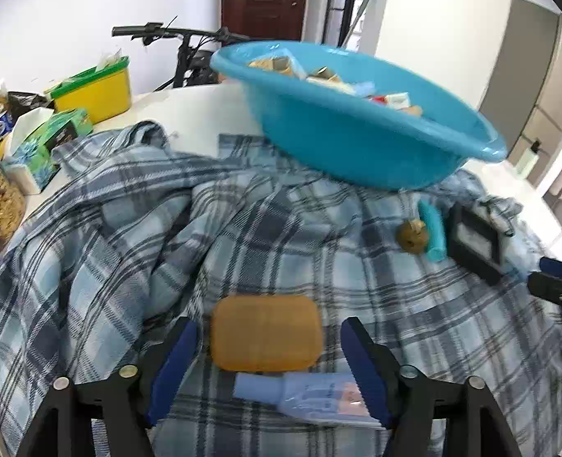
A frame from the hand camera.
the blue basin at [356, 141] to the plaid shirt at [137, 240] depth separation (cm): 4.4
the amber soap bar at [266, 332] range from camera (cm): 12.2
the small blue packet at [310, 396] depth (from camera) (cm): 10.7
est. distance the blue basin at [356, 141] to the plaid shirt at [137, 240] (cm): 16.5
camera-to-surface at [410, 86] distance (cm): 32.9
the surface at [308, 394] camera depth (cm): 10.7
